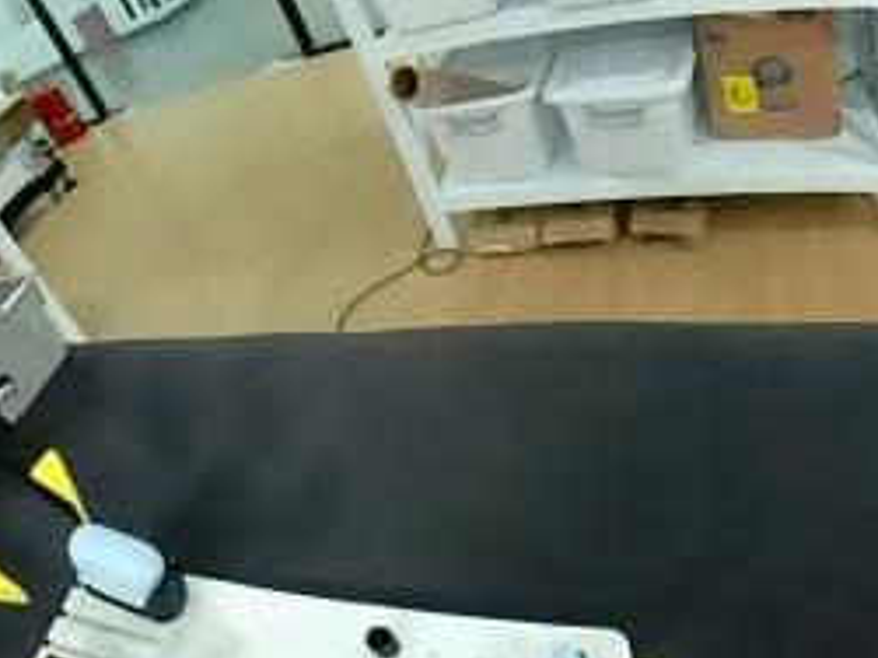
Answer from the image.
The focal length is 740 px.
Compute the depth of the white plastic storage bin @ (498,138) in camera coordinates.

About 1564 mm.

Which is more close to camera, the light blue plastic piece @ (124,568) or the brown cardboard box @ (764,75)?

The light blue plastic piece.

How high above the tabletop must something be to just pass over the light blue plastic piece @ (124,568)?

About 62 mm.

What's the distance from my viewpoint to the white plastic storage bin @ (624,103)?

About 1339 mm.

